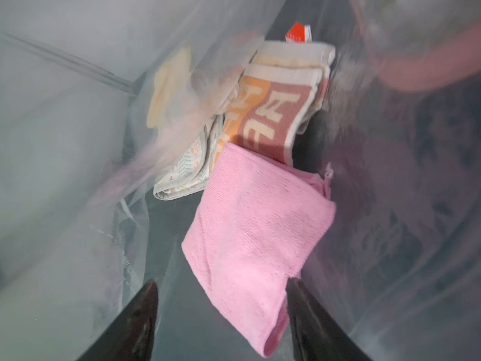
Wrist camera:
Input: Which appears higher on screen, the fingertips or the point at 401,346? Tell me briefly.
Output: In the photo, the fingertips appear higher than the point at 401,346.
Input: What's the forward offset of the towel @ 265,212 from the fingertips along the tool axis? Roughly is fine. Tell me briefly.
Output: 3 inches ahead.
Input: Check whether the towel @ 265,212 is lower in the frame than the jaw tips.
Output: No.
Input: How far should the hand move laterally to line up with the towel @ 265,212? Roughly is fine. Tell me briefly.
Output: I'd say 2 inches right.
